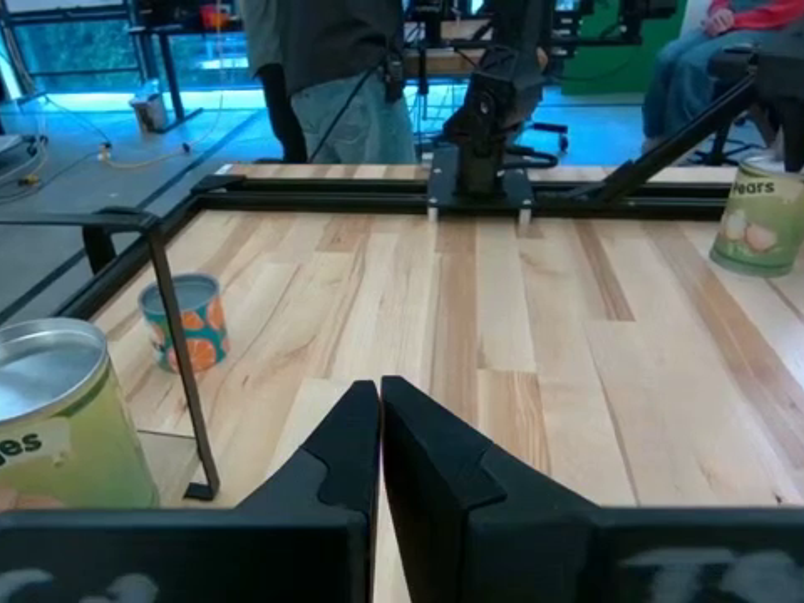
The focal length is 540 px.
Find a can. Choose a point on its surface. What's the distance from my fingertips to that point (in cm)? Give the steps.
Where the fingertips would meet: pixel (375, 402), depth ≈ 11.0 cm
Can: pixel (764, 208), depth ≈ 47.6 cm
Forward = object depth − fingertip depth = 47.6 − 11.0 = 36.6 cm
Right of the fingertips ≈ 38.0 cm
Down from the fingertips ≈ -10.7 cm
Straight-line distance = √(forward² + right² + down²) = √(36.6² + 38.0² + (-10.7)²) = 53.8 cm
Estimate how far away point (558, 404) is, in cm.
37.7
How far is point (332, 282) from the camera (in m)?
0.54
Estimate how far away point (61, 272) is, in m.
2.56
